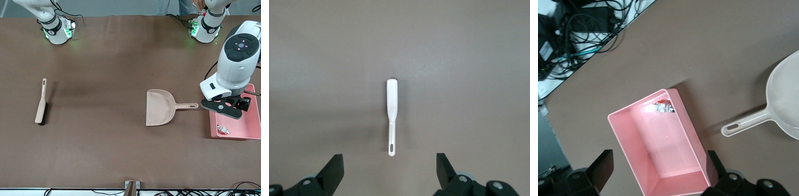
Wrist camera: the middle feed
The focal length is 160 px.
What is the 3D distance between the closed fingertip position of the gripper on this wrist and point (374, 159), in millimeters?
530

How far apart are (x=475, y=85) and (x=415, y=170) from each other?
426 mm

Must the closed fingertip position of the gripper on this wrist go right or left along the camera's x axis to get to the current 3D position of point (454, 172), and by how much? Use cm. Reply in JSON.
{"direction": "right", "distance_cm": 5.0}

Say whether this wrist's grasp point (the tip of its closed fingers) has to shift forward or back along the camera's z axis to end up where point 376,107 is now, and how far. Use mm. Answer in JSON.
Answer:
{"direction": "forward", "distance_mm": 467}

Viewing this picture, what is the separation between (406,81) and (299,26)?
0.460 m

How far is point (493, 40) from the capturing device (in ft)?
2.016

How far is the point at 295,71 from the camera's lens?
0.613 metres

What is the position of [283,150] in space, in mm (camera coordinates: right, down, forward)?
(-480, 214, 641)

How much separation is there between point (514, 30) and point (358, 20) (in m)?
0.608

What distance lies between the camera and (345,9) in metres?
0.595

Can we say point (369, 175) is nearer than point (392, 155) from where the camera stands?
No

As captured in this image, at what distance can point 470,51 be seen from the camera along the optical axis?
0.617 m

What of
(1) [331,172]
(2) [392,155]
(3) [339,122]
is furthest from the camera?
(3) [339,122]

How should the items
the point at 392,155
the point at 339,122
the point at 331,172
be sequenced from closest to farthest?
the point at 331,172, the point at 392,155, the point at 339,122

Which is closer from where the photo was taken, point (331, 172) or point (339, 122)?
point (331, 172)

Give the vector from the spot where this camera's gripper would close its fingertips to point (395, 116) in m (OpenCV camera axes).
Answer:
(-0.008, 0.006, 0.433)

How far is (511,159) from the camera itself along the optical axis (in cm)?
65.9

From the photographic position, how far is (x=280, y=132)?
0.634 m

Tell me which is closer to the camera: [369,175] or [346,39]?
[346,39]

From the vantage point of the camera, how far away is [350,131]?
63.7 centimetres

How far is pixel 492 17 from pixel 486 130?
44.6 centimetres

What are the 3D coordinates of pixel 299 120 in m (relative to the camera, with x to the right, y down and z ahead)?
(-0.407, 0.087, 0.631)

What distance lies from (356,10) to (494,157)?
2.662 feet

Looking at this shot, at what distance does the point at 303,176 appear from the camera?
2.133 ft

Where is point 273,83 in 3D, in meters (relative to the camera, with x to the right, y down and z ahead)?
(-0.503, -0.060, 0.615)

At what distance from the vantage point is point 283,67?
61.1 cm

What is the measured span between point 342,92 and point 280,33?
323 millimetres
